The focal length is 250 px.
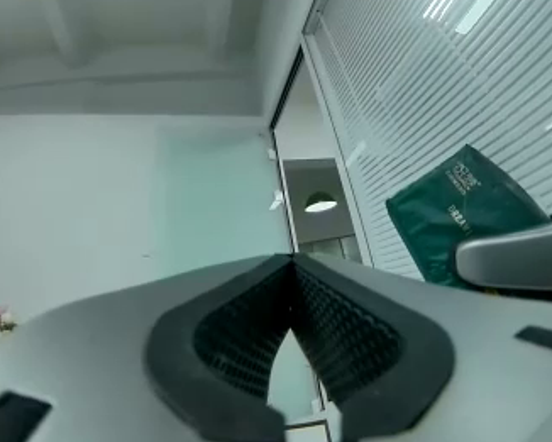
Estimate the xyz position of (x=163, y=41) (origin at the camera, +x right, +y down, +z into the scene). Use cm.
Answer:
(-122.4, -176.1, 208.1)

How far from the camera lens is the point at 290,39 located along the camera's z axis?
1365 mm

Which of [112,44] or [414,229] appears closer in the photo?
[414,229]

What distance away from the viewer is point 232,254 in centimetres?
181.2

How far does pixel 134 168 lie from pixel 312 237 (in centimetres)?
315.4

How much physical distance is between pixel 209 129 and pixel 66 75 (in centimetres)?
165.8

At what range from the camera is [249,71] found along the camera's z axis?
2.280 meters

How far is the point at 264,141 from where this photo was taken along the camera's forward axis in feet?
6.611

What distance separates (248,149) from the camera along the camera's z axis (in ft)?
6.444

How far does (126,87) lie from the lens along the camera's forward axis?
78.23 inches

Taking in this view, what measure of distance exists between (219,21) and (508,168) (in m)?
2.594

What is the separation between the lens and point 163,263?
1.716m

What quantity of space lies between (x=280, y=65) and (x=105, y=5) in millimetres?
1772

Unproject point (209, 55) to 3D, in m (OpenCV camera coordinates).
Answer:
(-0.734, -1.665, 2.218)

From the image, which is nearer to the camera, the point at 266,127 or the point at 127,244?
the point at 127,244

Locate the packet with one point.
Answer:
[463,214]

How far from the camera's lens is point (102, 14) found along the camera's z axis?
1.602 metres

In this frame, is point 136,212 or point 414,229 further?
point 136,212
